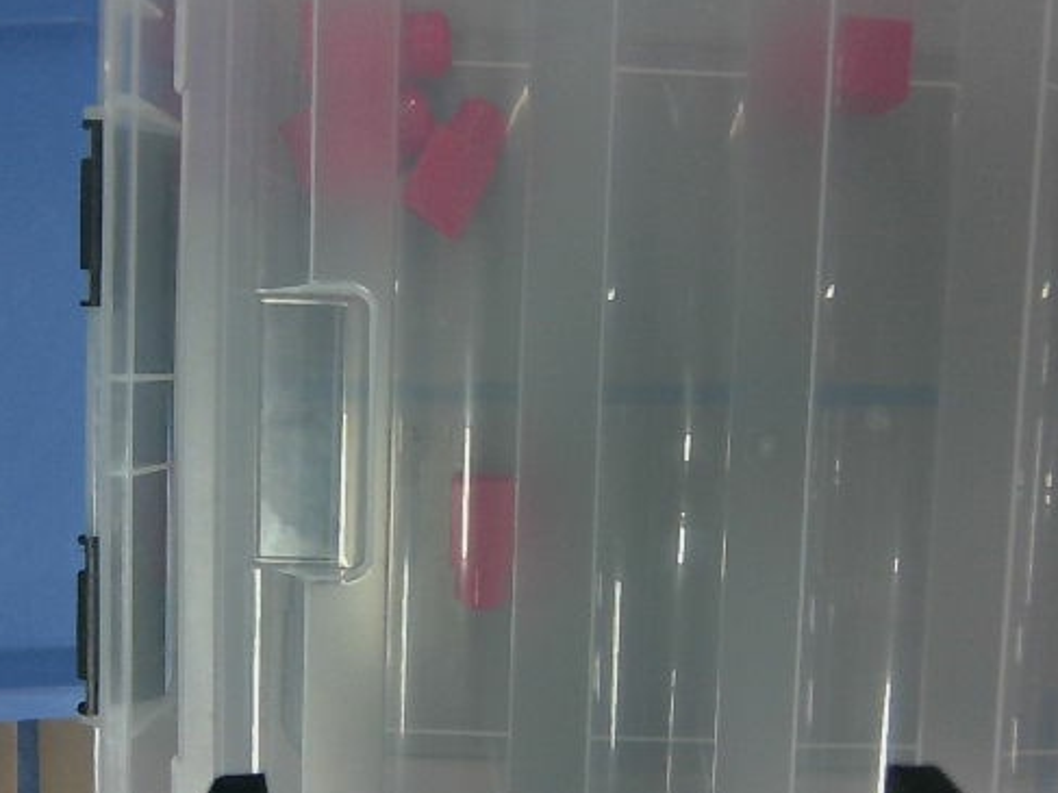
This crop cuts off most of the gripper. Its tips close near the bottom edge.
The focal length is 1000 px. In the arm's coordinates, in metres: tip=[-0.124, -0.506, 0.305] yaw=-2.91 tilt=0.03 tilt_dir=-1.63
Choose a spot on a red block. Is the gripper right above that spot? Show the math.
Red block: at (446, 187)
Where the gripper would land: (514, 502)
Gap right in the picture ≈ -0.024 m
Gap up in the picture ≈ 0.119 m
Picture right, in the arm's axes = (cos(yaw), sin(yaw)) = (cos(-2.91), sin(-2.91)) = (-0.973, -0.230)
Picture up, in the arm's axes = (-sin(yaw), cos(yaw)) = (0.230, -0.973)
Move = gap right * picture right + gap up * picture up = -0.024 * (-0.973, -0.230) + 0.119 * (0.230, -0.973) = (0.051, -0.110) m
Target = tip + move = (-0.124, -0.506) + (0.051, -0.110) = (-0.073, -0.616) m
Length of the move = sqrt(0.051^2 + (-0.110)^2) = 0.121 m
Lined up (within 0.02 m)? 0.121 >= 0.02, so no
